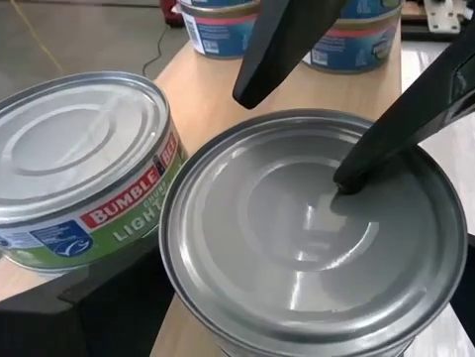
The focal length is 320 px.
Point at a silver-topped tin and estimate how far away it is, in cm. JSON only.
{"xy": [305, 218], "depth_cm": 9.8}
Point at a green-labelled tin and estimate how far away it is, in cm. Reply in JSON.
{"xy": [63, 163], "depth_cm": 11.5}
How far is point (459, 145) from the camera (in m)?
0.392
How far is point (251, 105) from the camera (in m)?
0.131
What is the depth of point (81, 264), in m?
0.130
